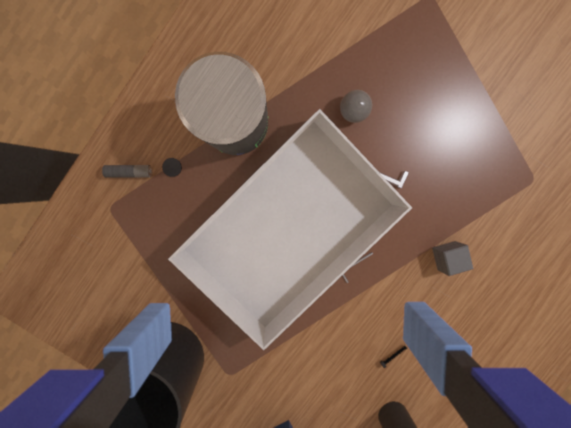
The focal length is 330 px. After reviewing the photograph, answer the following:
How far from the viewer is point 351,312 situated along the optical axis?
1.305ft

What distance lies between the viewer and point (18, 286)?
1.251 ft

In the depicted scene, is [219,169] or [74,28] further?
[74,28]

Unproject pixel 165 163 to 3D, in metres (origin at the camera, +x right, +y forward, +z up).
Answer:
(-0.137, 0.371, 0.058)

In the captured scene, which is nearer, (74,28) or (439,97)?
(439,97)

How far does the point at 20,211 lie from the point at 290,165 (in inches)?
52.35

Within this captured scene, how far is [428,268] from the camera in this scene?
39.6 centimetres

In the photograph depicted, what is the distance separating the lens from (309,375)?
0.403 metres

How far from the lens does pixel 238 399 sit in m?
0.403

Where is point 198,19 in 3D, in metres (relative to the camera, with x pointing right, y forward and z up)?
(-0.096, 0.361, 0.216)

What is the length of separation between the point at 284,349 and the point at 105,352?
317 millimetres

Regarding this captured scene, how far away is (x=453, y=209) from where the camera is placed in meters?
0.390

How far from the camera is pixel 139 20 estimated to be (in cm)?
118.7

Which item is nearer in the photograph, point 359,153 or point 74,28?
point 359,153

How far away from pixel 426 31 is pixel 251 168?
25.4 centimetres

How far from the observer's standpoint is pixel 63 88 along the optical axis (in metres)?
1.200

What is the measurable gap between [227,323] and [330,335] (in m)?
0.127
